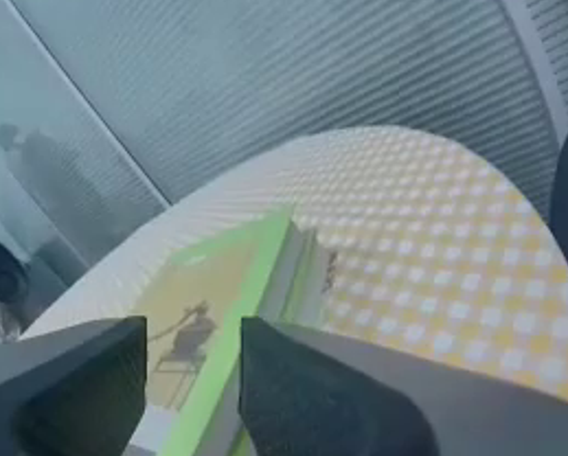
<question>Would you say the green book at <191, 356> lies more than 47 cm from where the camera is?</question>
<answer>no</answer>
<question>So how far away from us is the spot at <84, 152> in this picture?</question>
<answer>110.7 cm</answer>
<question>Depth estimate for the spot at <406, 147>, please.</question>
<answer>37.2 cm</answer>
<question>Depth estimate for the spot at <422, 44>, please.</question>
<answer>57.0 cm</answer>
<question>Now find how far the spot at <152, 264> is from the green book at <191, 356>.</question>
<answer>42.5 cm</answer>
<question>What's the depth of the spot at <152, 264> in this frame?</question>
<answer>57.4 cm</answer>
